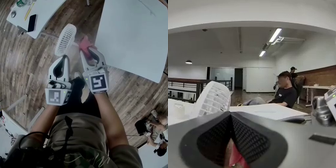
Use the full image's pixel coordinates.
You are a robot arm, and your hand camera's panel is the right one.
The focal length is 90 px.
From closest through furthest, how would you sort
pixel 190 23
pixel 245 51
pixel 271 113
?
1. pixel 271 113
2. pixel 190 23
3. pixel 245 51

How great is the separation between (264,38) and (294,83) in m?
3.78

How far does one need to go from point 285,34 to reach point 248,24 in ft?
10.00

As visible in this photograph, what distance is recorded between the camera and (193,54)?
4926mm

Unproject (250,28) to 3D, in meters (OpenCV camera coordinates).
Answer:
(0.017, -2.457, 3.542)

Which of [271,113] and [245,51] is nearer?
[271,113]

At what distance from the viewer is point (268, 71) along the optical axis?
6003mm

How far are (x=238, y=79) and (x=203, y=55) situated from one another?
2876 mm

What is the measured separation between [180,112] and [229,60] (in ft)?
17.68

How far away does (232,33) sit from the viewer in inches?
147.96

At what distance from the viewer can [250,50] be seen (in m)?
5.64

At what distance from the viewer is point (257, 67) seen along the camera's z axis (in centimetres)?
588.3

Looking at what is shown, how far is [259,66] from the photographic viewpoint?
5.85 metres

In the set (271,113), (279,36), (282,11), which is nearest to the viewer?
(271,113)

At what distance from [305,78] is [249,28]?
3377mm

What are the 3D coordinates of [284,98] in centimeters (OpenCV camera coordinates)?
(52.0, 24.7, 148.9)

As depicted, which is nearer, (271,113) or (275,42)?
(271,113)

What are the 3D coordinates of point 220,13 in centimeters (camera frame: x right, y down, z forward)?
(-55.3, -137.1, 134.0)

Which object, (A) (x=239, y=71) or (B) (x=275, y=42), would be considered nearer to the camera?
(B) (x=275, y=42)

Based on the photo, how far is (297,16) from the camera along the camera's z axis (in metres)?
1.51

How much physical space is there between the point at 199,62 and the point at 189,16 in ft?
14.36

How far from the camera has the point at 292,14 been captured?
1.50m

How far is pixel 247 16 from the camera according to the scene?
140.2 cm
